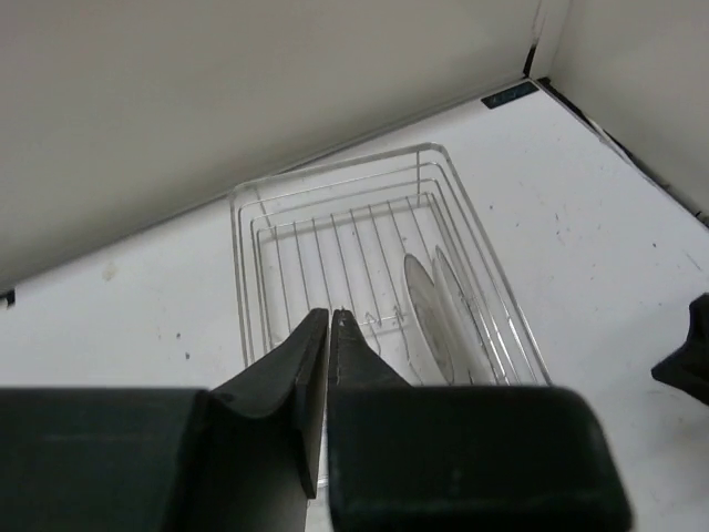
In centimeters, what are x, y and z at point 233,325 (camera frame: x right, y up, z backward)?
(-16.0, -7.8, -61.7)

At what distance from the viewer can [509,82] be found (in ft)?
2.736

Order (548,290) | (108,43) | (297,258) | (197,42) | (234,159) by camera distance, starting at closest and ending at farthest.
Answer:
(108,43) → (197,42) → (548,290) → (297,258) → (234,159)

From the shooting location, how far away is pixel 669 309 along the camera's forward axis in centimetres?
57.0

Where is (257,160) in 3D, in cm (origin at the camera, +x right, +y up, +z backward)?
(-15.1, 18.8, -74.3)

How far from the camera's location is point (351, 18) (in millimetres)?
614

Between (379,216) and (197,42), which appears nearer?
(197,42)

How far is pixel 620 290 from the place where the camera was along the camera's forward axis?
589 mm

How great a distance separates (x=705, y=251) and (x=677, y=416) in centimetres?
25.3

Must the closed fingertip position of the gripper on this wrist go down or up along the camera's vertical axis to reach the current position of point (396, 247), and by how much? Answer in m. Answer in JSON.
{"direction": "up", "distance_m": 0.051}

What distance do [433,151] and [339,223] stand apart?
0.219m

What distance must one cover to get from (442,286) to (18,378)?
2.010 ft

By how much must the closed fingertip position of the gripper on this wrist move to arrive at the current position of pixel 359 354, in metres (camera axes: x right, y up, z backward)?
(0.008, -0.003, 0.049)

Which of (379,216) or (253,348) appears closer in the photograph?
(253,348)

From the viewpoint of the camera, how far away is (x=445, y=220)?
0.677m

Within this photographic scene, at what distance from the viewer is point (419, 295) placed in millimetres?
612

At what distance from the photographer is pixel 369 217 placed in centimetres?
69.1

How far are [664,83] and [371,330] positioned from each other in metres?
0.579

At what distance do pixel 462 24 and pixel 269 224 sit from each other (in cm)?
44.9

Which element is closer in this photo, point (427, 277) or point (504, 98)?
point (427, 277)

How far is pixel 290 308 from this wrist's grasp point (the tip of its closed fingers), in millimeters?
480

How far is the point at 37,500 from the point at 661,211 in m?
0.800

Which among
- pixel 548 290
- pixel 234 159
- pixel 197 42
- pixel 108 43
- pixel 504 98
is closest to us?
pixel 108 43

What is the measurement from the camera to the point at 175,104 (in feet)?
1.992

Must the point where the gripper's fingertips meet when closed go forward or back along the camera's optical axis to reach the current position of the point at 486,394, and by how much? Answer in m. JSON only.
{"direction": "back", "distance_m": 0.115}

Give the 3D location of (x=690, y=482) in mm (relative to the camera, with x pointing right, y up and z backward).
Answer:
(376, -232, -470)

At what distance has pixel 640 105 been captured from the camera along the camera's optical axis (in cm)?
70.2
